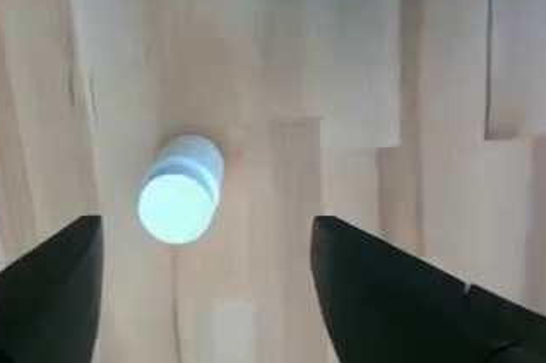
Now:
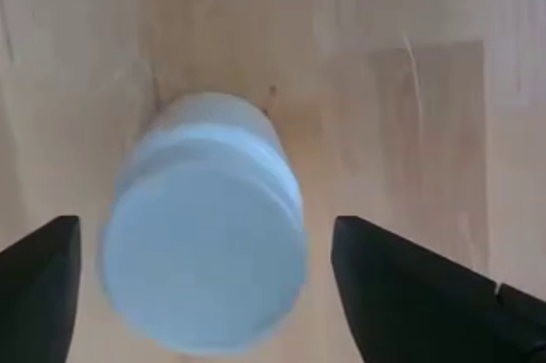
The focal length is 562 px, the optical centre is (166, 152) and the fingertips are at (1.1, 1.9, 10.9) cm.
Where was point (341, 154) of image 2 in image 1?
[252, 169]
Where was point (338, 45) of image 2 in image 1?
[252, 115]
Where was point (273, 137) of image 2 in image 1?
[216, 160]
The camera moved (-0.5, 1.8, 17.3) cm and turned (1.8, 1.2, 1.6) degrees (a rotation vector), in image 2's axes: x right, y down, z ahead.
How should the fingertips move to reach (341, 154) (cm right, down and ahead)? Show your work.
Match in image 1: (252, 169)
Lens distortion: small
With the camera's turn undone = (252, 169) rotated by (-1.8, -1.2, -1.6) degrees = (241, 184)
Disparity in x = 241 - 341 = -100 px
Pixels from centre = 241 - 166 = 75 px
Depth = (focal length * move right - pixels from centre * move ahead) / disparity = (562 * (-0.5) - 75 * 17.3) / (-100) = (-281 - 1297.5) / (-100) = -1578.5 / (-100) = 15.8 cm
Right of the camera = (x - centre x) * depth / focal length = (341 - 166) * 15.8 / 562 = 4.9 cm
Down from the camera = (y - centre y) * depth / focal length = (154 - 152) * 15.8 / 562 = 0.1 cm
Offset = (right, down, depth) - fingertips = (4.9, 0.1, 15.8) - (1.1, 1.9, 10.9) = (3.8, -1.8, 4.9) cm
Between the fingers? no
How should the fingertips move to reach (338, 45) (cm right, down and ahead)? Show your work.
Match in image 1: (252, 115)
Lens distortion: small
With the camera's turn undone = (252, 115) rotated by (-1.8, -1.2, -1.6) degrees = (239, 131)
Disparity in x = 239 - 338 = -99 px
Pixels from centre = 239 - 166 = 73 px
Depth = (focal length * move right - pixels from centre * move ahead) / disparity = (562 * (-0.5) - 73 * 17.3) / (-99) = (-281 - 1262.9) / (-99) = -1543.9 / (-99) = 15.6 cm
Right of the camera = (x - centre x) * depth / focal length = (338 - 166) * 15.6 / 562 = 4.8 cm
Down from the camera = (y - centre y) * depth / focal length = (45 - 152) * 15.6 / 562 = -3.0 cm
Offset = (right, down, depth) - fingertips = (4.8, -3.0, 15.6) - (1.1, 1.9, 10.9) = (3.7, -4.9, 4.7) cm
Between the fingers? no
